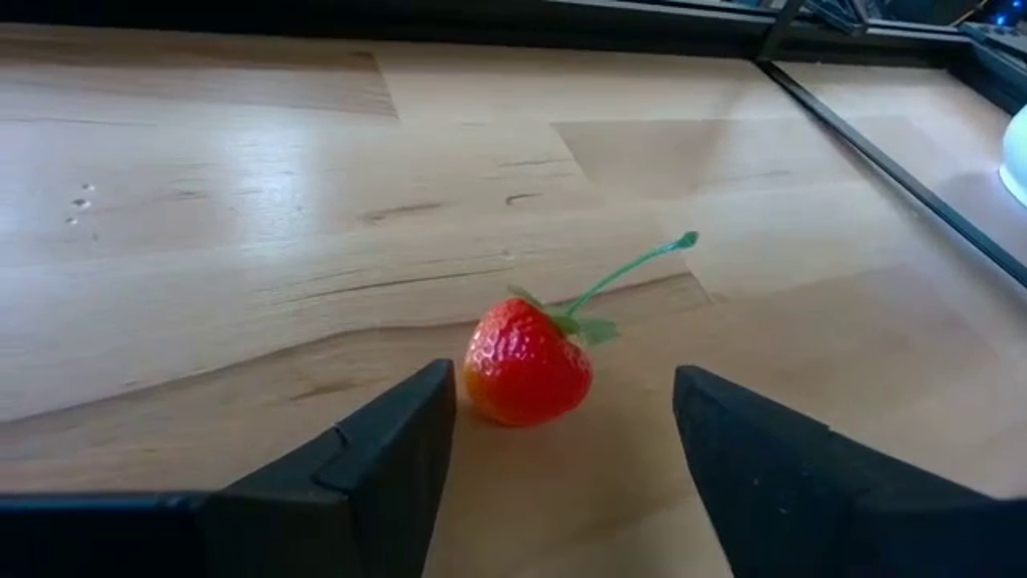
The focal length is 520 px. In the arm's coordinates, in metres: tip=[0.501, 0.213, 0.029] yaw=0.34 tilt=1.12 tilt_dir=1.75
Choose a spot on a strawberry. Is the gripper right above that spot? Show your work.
Strawberry: at (527, 362)
Where the gripper would land: (566, 384)
Offset right in the image ≈ -0.013 m
Offset up in the image ≈ -0.003 m
Image right, in the arm's axes = (cos(yaw), sin(yaw)) = (cos(0.34), sin(0.34)) = (0.943, 0.333)
Image up, in the arm's axes = (-sin(yaw), cos(yaw)) = (-0.333, 0.943)
Move = offset right × image right + offset up × image up = -0.013 × (0.943, 0.333) + (-0.003) × (-0.333, 0.943) = (-0.011, -0.007) m
New position = tip + move = (0.501, 0.213) + (-0.011, -0.007) = (0.490, 0.206) m
Distance to move = √((-0.011)² + (-0.007)²) = 0.013 m
Lined up (within 0.02 m)? 0.013 < 0.02, so yes
